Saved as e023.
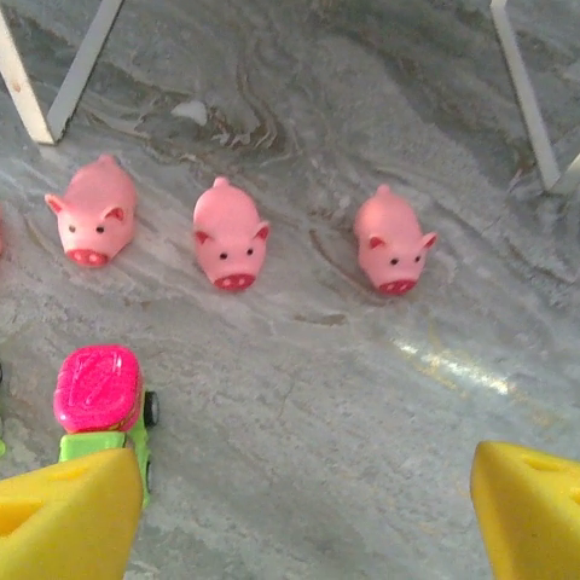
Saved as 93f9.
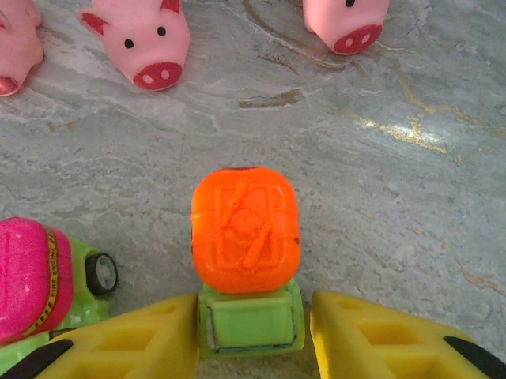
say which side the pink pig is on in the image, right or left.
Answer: right
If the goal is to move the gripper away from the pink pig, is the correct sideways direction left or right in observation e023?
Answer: right
